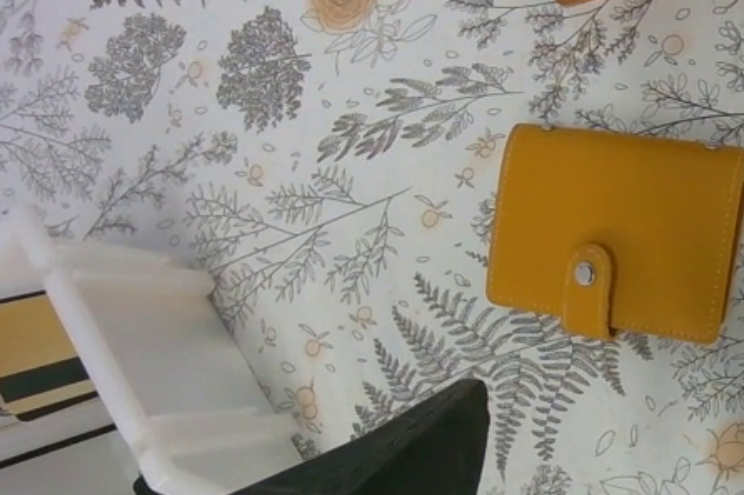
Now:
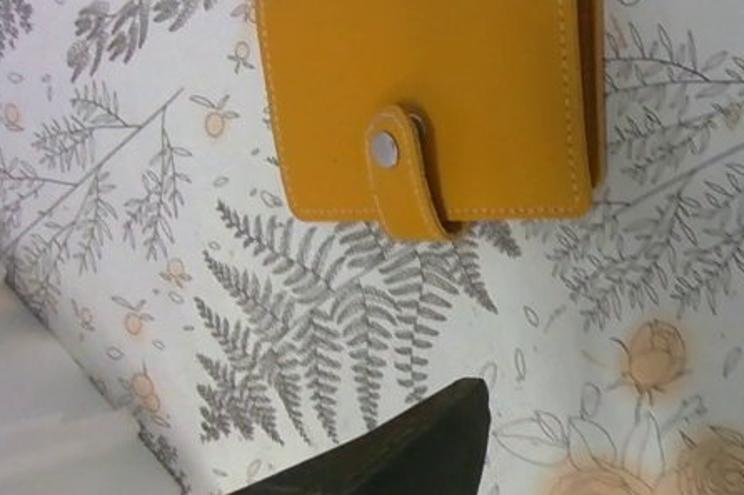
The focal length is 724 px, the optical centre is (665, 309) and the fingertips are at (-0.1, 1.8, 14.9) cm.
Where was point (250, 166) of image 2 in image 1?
[450, 253]
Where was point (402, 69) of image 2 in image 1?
[601, 221]
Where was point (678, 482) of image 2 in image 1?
out of view
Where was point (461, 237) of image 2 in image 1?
[612, 339]
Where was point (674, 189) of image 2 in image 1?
out of view
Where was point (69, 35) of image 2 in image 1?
[325, 130]
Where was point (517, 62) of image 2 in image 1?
[689, 238]
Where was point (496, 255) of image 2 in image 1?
[633, 356]
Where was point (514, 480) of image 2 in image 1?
out of view
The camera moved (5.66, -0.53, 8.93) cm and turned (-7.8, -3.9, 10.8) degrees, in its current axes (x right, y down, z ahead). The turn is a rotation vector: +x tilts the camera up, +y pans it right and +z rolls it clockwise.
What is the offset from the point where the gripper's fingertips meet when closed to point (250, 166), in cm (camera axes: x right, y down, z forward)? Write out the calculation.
Same point in image 1: (450, 253)
Lens distortion: small
Without the rotation = (450, 253) rotated by (7.8, 3.9, -10.8) degrees = (484, 192)
Parallax in x = 484 - 250 = 234 px
Pixels from centre = 484 - 665 = -181 px
Depth = (focal length × move right - pixels from centre × move ahead) / parallax = (724 × 5.66 - (-181) × 8.93) / 234 = (4097.84 - (-1616.33)) / 234 = 5714.17 / 234 = 24.4 cm
Right of the camera ≈ -14.2 cm
Down from the camera ≈ -4.9 cm
Offset = (right, down, depth) - fingertips = (-14.2, -4.9, 24.4) - (-0.1, 1.8, 14.9) = (-14.1, -6.7, 9.5) cm
Would closing now pinch that exact spot? no
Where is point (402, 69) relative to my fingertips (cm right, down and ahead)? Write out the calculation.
Same point in image 1: (601, 221)
Lens distortion: small
Without the rotation = (601, 221) rotated by (7.8, 3.9, -10.8) degrees = (624, 129)
Parallax in x = 624 - 402 = 222 px
Pixels from centre = 624 - 665 = -41 px
Depth = (focal length × move right - pixels from centre × move ahead) / parallax = (724 × 5.66 - (-41) × 8.93) / 222 = (4097.84 - (-366.13)) / 222 = 4463.97 / 222 = 20.1 cm
Right of the camera = (x - centre x) × depth / focal length = (402 - 665) × 20.1 / 724 = -7.3 cm
Down from the camera = (y - centre y) × depth / focal length = (69 - 309) × 20.1 / 724 = -6.7 cm
Offset = (right, down, depth) - fingertips = (-7.3, -6.7, 20.1) - (-0.1, 1.8, 14.9) = (-7.2, -8.5, 5.2) cm
Would closing now pinch that exact spot? no
